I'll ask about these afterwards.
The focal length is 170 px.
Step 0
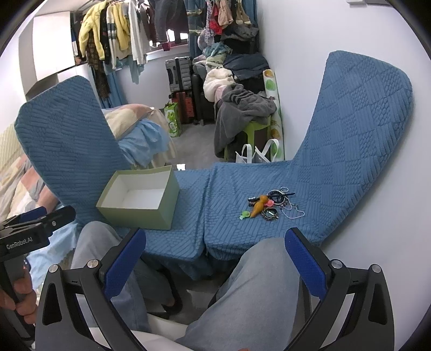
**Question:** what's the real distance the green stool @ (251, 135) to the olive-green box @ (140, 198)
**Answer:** Around 0.707 meters, point to point.

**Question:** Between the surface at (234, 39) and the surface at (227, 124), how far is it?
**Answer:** Straight line: 1.094 meters.

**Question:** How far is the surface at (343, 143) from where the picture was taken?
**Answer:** Looks like 0.341 meters.

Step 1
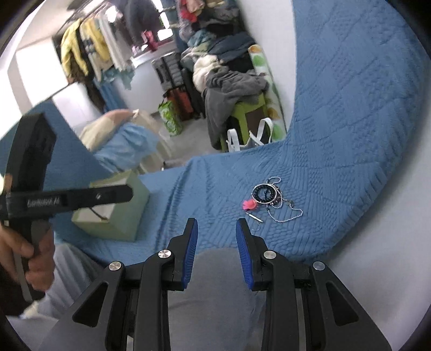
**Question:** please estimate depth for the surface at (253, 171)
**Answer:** It's about 0.467 meters away.

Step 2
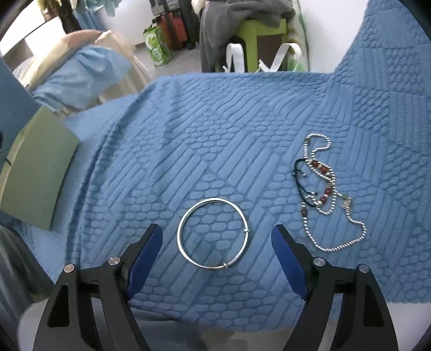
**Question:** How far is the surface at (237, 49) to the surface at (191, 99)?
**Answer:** Straight line: 0.203 meters.

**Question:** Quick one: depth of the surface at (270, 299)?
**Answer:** 0.115 meters, roughly.

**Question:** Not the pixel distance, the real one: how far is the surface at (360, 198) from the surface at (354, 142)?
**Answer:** roughly 0.075 meters

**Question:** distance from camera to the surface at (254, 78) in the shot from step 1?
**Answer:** Looks like 0.708 meters.

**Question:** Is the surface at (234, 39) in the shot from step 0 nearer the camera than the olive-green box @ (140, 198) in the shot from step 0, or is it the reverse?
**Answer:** Closer: the olive-green box @ (140, 198) in the shot from step 0

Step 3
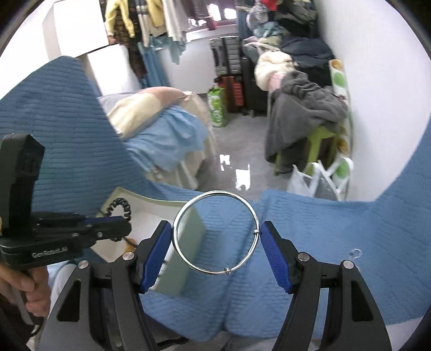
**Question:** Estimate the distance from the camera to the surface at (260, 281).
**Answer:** Looks like 0.276 meters.

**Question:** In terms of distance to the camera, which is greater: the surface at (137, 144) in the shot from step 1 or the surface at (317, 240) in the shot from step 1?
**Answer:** The surface at (137, 144) in the shot from step 1, by depth.

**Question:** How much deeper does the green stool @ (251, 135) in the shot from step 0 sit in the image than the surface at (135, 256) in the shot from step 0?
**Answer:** Something like 0.860 meters.

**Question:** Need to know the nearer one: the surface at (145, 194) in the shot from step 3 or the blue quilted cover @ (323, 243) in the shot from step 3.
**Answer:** The blue quilted cover @ (323, 243) in the shot from step 3, by the look of it.

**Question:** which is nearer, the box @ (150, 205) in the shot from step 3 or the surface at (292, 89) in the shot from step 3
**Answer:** The box @ (150, 205) in the shot from step 3 sits closer.

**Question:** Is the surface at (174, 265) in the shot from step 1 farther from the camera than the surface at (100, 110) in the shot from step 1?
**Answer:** No

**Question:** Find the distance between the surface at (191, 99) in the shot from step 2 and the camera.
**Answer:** That's 0.236 meters.

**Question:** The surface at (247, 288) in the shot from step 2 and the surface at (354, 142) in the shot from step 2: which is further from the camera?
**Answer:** The farther one is the surface at (354, 142) in the shot from step 2.

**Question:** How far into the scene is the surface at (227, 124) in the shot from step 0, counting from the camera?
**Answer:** The surface at (227, 124) in the shot from step 0 sits about 0.976 meters away.

